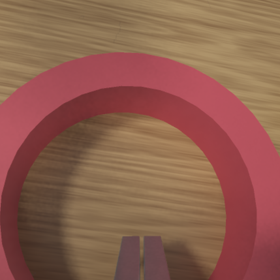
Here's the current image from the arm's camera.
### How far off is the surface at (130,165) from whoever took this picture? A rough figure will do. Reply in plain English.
About 13 cm.

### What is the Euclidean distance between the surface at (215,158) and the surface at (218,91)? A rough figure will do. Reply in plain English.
3 cm

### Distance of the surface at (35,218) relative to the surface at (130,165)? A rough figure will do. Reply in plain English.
roughly 4 cm

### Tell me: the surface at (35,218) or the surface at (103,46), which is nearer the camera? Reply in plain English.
It looks like the surface at (35,218) is nearer.

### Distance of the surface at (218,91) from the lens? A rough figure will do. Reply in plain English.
Depth: 11 cm.

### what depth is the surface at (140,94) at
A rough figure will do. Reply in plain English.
Maybe 11 cm.

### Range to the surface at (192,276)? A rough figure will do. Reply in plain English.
Approximately 12 cm.

